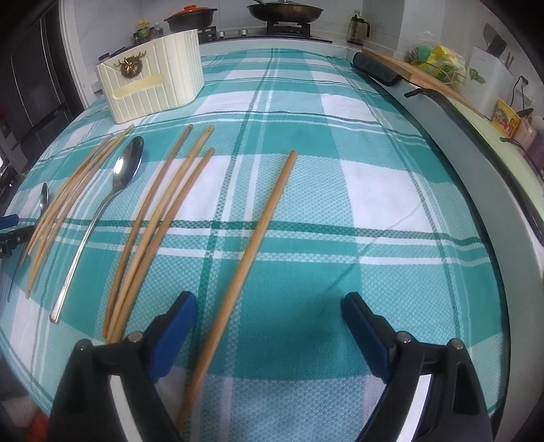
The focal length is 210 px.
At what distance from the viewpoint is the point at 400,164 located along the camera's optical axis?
17.8cm

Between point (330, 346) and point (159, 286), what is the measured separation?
0.107m

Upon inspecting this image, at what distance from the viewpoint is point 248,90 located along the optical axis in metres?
0.274

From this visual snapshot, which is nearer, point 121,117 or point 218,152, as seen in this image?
point 218,152

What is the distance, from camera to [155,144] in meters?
0.200

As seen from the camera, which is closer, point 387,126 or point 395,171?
point 395,171

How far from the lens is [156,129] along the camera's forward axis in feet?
0.725

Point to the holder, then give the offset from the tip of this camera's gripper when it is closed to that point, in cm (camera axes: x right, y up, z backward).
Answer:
(153,88), offset (-17.0, 25.1, -8.6)

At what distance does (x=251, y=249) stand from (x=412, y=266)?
4.41 inches

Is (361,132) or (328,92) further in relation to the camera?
(328,92)

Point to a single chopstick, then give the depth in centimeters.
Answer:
(258, 238), 13.1 centimeters

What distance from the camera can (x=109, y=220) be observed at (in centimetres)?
14.4

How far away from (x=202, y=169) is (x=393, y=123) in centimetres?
27.0

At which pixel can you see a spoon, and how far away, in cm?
(125, 169), 16.0 cm

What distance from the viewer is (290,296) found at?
114 millimetres

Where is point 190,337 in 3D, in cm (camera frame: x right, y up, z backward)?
(-4.3, -5.7, -10.1)

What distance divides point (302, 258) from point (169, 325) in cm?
8.5

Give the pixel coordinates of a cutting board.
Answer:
(424,74)

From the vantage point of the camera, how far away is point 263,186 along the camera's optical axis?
158 mm

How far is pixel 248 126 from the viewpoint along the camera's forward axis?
0.683 ft

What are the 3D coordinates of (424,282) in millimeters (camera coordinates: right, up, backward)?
(108, -32, -113)
